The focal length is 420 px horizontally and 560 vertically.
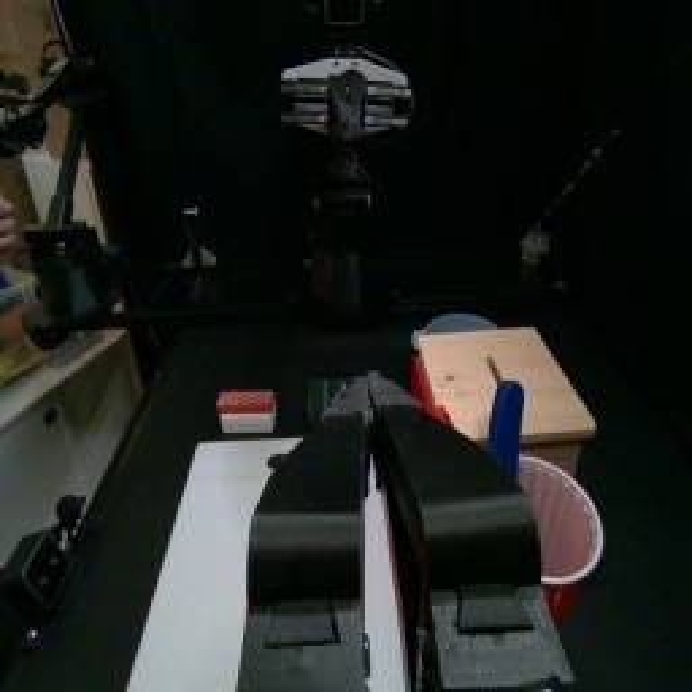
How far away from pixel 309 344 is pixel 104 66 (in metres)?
0.581

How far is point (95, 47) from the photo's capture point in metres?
0.805

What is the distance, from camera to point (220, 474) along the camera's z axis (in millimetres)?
533

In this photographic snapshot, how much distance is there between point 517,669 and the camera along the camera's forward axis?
6.4cm

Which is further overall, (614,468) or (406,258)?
(406,258)

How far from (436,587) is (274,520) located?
0.029 meters

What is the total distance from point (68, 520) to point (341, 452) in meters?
0.487

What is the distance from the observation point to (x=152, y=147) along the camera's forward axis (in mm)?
878

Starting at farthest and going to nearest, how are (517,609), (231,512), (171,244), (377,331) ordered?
(171,244), (377,331), (231,512), (517,609)

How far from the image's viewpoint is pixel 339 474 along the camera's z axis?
0.280 ft

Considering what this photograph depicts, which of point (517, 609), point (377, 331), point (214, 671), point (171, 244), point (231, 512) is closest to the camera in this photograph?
point (517, 609)

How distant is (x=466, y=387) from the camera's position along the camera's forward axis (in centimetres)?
45.3

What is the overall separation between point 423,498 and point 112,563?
481 millimetres

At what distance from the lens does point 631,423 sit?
0.585m

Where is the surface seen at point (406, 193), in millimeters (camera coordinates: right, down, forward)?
(137, -257, 949)

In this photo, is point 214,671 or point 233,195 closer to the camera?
point 214,671

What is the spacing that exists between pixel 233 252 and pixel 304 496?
3.110 ft

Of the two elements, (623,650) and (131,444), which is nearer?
(623,650)

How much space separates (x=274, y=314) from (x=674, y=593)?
64.0 centimetres

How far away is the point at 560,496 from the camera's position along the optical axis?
354 millimetres

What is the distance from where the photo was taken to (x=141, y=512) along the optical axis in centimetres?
49.8

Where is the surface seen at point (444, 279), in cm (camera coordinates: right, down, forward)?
(21.4, -10.8, 91.5)

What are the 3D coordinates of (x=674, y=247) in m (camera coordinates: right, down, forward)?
(0.476, -0.107, 0.607)
